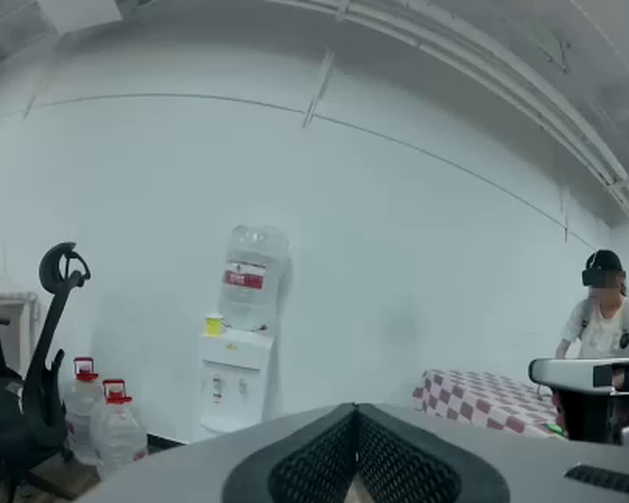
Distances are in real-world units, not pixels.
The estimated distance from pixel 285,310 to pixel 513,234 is 173 centimeters.
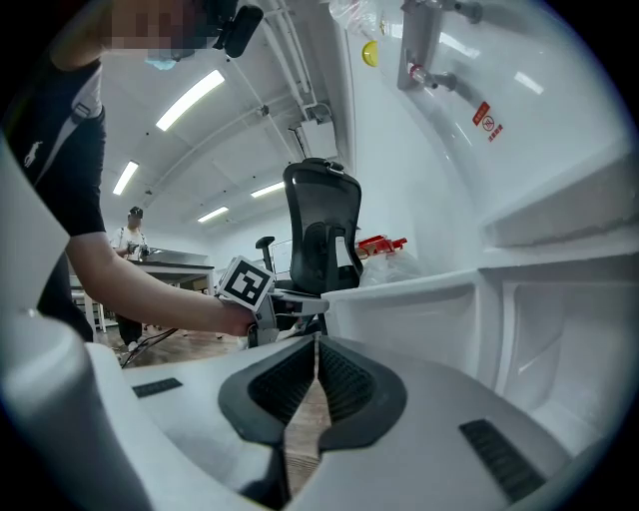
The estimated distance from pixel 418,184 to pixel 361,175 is 160 centimeters.
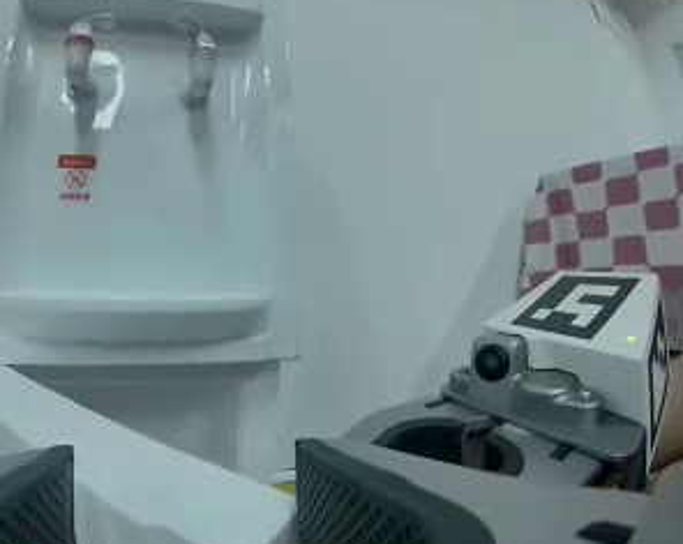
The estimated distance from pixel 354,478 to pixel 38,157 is 33 centimeters.
